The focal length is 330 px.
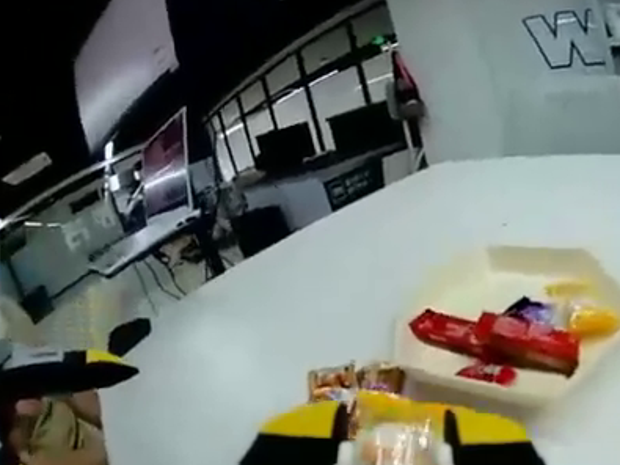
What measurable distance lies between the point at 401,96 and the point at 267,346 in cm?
248.8

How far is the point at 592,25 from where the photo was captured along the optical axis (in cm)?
131.4

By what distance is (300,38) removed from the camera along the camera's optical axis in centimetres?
376.5

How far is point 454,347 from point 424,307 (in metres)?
0.07

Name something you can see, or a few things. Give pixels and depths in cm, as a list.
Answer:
- cream hexagonal tray [477, 285]: 31.4 cm

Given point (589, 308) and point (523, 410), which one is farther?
point (589, 308)

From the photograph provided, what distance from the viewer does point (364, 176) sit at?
2.42 meters

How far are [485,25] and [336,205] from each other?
1.84m

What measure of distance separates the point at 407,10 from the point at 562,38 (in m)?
1.26

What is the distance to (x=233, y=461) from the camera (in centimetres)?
21.2

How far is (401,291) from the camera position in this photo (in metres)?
0.37

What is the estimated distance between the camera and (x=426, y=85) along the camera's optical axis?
235.7 centimetres

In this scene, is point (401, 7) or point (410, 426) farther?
point (401, 7)

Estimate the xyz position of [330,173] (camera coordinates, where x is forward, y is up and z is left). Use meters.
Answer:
(2.273, 0.410, -0.135)

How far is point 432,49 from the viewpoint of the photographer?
7.165 feet

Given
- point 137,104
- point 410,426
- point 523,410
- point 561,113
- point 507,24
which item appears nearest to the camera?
point 410,426

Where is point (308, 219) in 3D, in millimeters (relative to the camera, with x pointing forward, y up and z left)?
(2507, 101, 13)

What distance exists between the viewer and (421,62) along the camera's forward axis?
7.544ft
